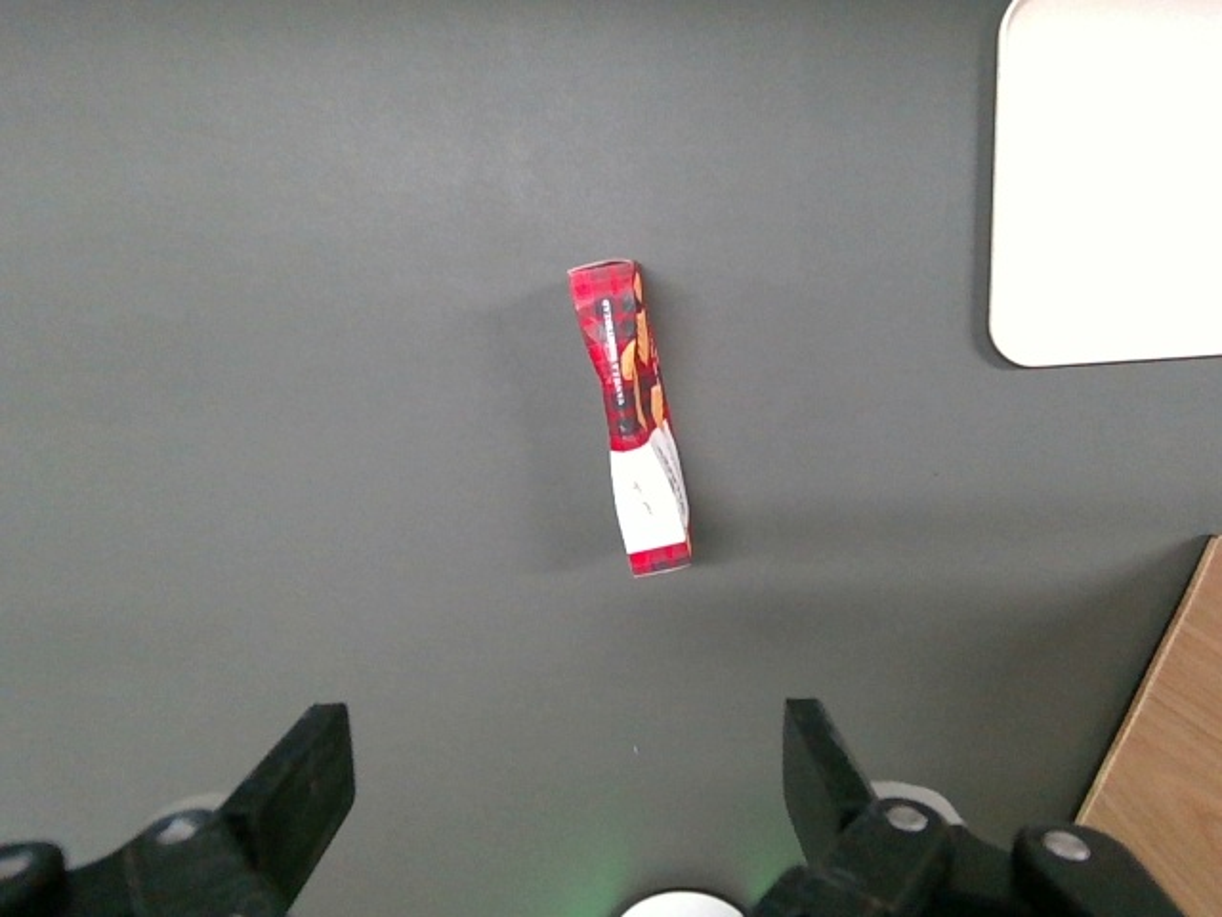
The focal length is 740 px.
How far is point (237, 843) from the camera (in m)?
0.106
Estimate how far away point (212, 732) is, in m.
0.669
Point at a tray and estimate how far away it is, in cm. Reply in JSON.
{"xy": [1117, 172], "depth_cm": 53.2}
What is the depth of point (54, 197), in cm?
57.0
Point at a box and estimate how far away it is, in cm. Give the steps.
Pixel: (634, 411)
Edge pixels: (601, 263), (666, 570)
Size in pixels = sqrt((666 - 601)^2 + (570 - 263)^2) = 314 px
Real size ≈ 21.3 cm
Distance = focal length * real size / size in pixels = 740 * 21.3 / 314 = 50.2 cm
